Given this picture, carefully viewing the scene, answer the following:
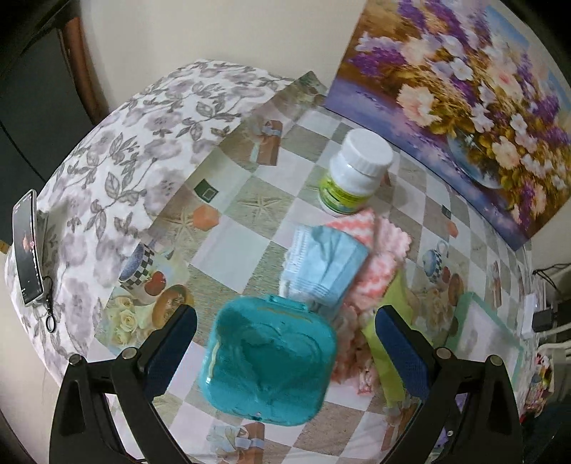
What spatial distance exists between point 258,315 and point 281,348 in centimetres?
2.5

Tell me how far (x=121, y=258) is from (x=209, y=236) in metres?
0.12

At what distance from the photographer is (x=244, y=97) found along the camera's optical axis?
1.092 ft

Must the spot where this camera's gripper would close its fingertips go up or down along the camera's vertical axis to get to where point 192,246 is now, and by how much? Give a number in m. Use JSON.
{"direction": "up", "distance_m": 0.033}

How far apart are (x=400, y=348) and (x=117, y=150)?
0.42 m

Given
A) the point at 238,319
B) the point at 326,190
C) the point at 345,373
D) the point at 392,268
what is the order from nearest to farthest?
1. the point at 238,319
2. the point at 345,373
3. the point at 392,268
4. the point at 326,190

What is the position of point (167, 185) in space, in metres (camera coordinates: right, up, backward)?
(-0.152, 0.077, -0.247)

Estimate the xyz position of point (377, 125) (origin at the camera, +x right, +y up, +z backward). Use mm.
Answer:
(171, 220, -332)

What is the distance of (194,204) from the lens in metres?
0.23

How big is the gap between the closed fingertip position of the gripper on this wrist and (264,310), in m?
0.01

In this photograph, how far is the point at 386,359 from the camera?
0.17m

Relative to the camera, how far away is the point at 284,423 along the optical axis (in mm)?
105

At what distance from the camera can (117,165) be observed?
247 mm

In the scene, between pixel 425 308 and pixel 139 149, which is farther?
pixel 139 149

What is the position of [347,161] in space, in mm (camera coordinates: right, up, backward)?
(59, 78, -189)

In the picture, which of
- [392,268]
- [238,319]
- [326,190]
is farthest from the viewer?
[326,190]

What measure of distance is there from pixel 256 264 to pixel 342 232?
9.6cm

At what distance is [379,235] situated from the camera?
0.26m

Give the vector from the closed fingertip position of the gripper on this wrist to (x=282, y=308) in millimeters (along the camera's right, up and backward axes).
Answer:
(-1, -6, -5)

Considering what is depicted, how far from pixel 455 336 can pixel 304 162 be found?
321 millimetres

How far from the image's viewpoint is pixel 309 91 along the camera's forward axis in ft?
1.17

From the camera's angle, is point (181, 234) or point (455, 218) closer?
point (181, 234)

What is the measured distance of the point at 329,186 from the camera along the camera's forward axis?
8.97 inches

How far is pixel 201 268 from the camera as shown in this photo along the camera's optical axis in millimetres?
213

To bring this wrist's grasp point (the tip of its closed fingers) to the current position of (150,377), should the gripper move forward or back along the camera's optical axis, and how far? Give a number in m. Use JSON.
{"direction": "back", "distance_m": 0.072}

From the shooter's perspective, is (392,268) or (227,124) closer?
(392,268)

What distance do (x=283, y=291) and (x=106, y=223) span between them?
0.24 meters
